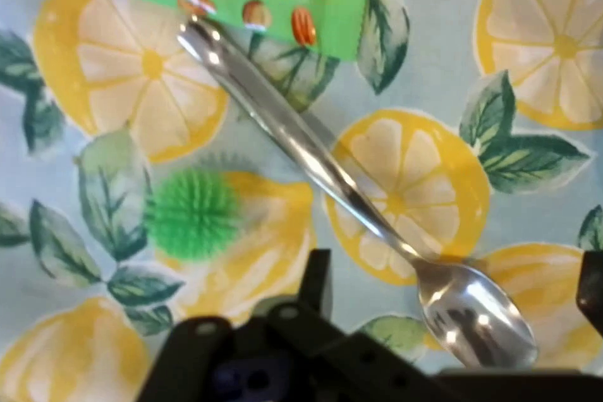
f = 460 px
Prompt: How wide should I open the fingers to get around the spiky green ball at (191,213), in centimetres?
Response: I'd put it at 4.2 cm.

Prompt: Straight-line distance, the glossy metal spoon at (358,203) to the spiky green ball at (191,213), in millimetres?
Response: It comes to 76 mm.

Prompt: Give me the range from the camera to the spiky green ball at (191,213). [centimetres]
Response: It's about 21.0 cm away.

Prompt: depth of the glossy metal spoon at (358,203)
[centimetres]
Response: Estimated at 20.6 cm.

